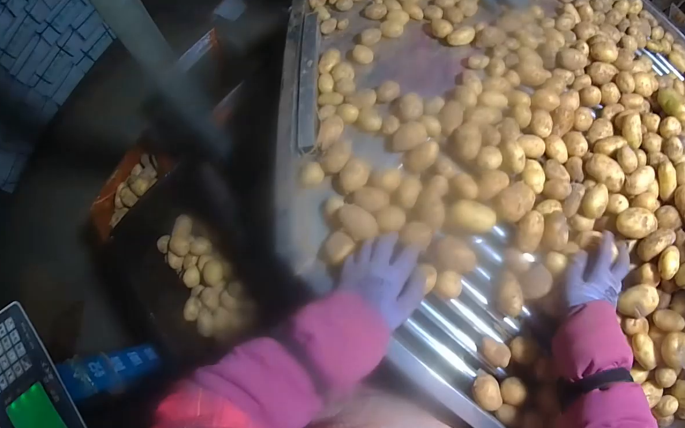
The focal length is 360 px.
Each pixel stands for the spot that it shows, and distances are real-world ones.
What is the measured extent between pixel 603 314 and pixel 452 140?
32.3 cm

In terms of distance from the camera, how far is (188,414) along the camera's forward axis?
0.248m

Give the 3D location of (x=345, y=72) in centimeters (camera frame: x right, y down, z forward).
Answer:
(-0.5, -22.8, 54.8)

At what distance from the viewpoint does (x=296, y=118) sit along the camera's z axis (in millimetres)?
523

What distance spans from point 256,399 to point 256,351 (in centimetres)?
5.2

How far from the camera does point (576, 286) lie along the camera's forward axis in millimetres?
366

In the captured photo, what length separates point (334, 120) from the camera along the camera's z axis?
1.726 feet

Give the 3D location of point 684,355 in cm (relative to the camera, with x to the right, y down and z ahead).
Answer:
(42.8, 18.2, 26.8)

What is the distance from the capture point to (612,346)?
0.937ft

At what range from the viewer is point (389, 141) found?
52.4cm

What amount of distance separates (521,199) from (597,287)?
161 millimetres

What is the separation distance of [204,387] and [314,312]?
145mm

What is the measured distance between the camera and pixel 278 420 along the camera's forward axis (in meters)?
0.301

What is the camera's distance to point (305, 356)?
0.349 metres

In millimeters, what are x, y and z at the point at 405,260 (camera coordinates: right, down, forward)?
(77, 57, 428)

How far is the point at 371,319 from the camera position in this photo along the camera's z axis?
39.3 cm
